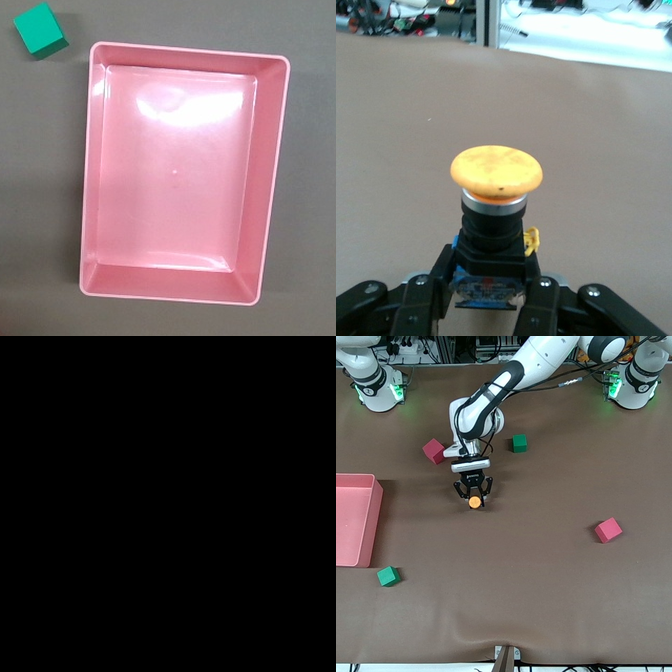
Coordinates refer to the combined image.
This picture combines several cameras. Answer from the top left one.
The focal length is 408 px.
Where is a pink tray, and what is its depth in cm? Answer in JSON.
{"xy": [173, 290], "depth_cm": 57.0}
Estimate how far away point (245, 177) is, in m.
0.610
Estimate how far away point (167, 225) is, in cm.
62.5
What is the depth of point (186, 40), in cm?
57.3
